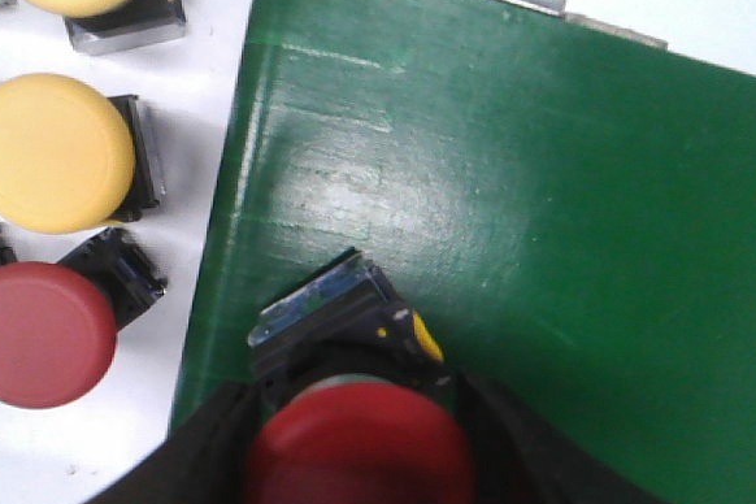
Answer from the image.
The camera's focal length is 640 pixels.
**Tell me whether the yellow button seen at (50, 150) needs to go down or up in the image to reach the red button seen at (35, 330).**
down

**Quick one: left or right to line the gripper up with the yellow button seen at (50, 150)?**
left

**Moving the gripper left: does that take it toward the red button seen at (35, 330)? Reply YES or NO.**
YES

